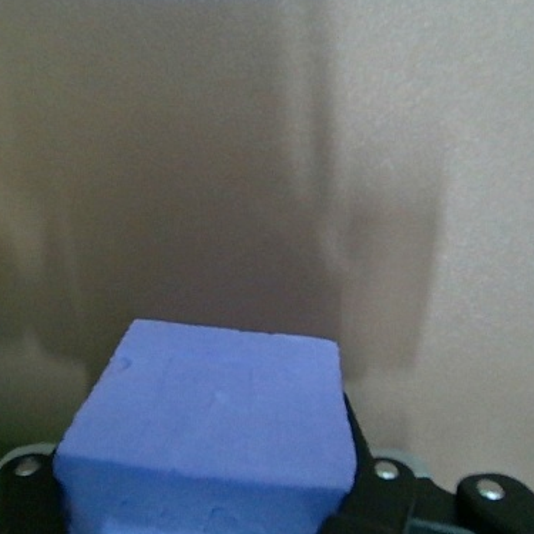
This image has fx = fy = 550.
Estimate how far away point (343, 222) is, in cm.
14.5
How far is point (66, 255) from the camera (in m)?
0.154
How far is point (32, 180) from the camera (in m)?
0.147
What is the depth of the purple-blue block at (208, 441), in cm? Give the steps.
Physical span ≈ 5.8 cm
Endpoints: (63, 441), (351, 441)
Apparent span = 351 − 63 = 288 px
Depth = focal length × physical span ÷ apparent span = 550 × 5.8 ÷ 288 = 11.1 cm
